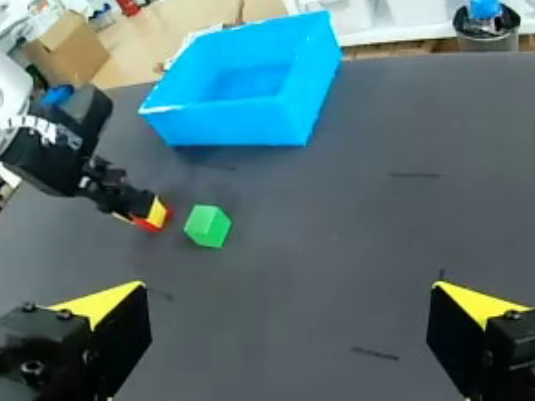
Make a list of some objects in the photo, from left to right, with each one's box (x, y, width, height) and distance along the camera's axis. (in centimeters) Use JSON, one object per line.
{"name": "cardboard box", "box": [22, 11, 86, 75], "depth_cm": 282.5}
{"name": "blue plastic bin", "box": [138, 11, 204, 134], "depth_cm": 52.7}
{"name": "green cube", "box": [184, 204, 48, 44], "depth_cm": 35.4}

